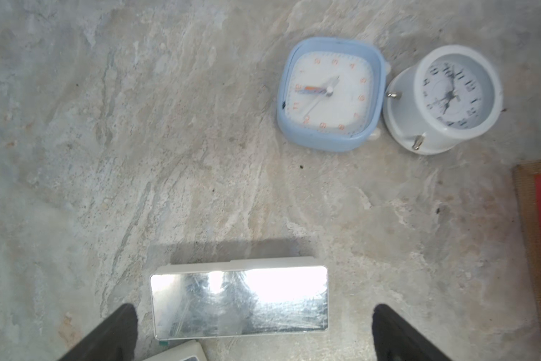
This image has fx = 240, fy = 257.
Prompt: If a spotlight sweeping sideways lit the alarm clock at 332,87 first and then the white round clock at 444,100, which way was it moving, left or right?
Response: right

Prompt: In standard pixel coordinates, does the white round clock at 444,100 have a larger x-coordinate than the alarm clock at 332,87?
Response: yes

